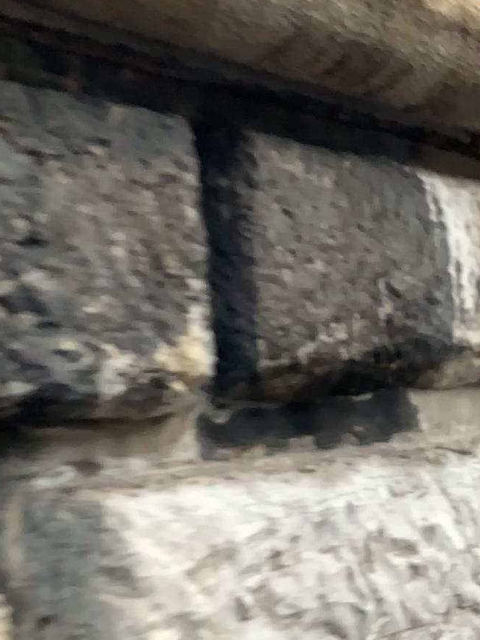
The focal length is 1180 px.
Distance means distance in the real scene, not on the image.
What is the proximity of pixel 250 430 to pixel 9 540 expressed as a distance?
0.41 meters

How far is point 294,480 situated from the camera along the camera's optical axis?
140 centimetres

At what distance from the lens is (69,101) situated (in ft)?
3.90

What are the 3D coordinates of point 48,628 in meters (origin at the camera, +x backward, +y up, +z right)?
(-1.12, -0.28, -0.18)

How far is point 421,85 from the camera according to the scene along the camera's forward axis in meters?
1.59

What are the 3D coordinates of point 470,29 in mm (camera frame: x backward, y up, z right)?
(-1580, 396, 316)

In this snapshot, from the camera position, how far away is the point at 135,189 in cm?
125

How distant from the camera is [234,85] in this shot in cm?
148

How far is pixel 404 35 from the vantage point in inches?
58.0

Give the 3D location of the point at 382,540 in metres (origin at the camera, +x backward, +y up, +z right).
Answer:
(-1.47, -0.27, 0.18)

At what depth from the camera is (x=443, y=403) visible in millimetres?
1808

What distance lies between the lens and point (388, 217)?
161 cm

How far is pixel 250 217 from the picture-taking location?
140 centimetres
